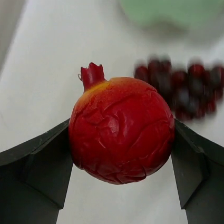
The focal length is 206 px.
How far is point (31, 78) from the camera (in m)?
0.416
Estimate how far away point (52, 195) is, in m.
0.099
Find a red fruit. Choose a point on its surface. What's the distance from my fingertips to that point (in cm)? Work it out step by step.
Where the fingertips would meet: at (122, 123), depth ≈ 14.9 cm
Red fruit: at (121, 124), depth ≈ 10.1 cm
Forward = object depth - fingertip depth = 10.1 - 14.9 = -4.8 cm
Right of the fingertips ≈ 0.1 cm
Down from the fingertips ≈ -0.5 cm
Total distance = sqrt(forward^2 + right^2 + down^2) = sqrt((-4.8)^2 + 0.1^2 + (-0.5)^2) = 4.8 cm
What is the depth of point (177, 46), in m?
0.308
